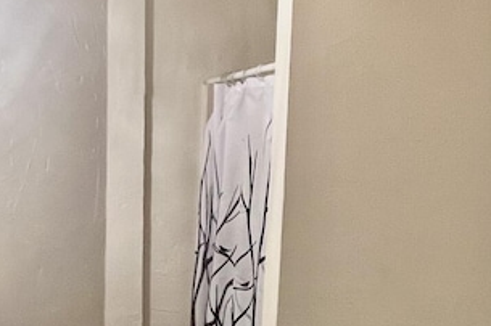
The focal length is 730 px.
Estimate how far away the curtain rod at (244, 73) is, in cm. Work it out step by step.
Endpoints: (206, 81), (275, 68)
True size ≈ 23.9 cm
Size in the image = sqrt((275 - 206)^2 + (81 - 68)^2) = 70 px
Depth = focal length * true size / size in the image = 730 * 23.9 / 70 = 249.2 cm
